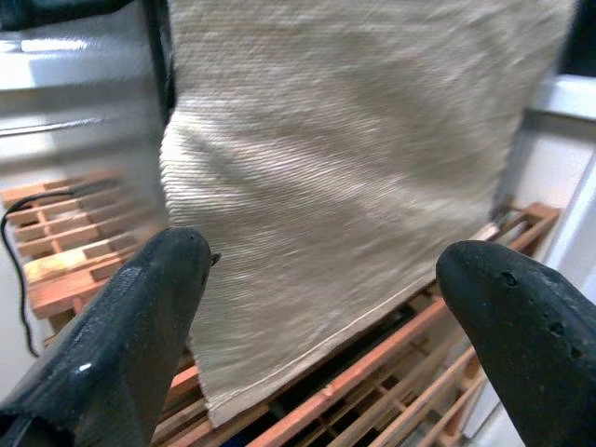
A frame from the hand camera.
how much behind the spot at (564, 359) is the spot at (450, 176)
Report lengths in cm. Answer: 19.2 cm
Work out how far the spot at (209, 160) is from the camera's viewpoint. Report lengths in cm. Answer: 14.0 cm
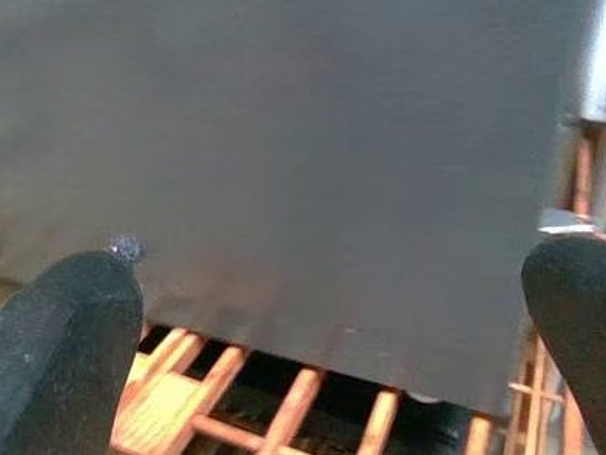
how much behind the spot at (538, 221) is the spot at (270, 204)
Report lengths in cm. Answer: 4.4 cm
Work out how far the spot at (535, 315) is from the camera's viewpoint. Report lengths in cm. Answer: 10.2 cm
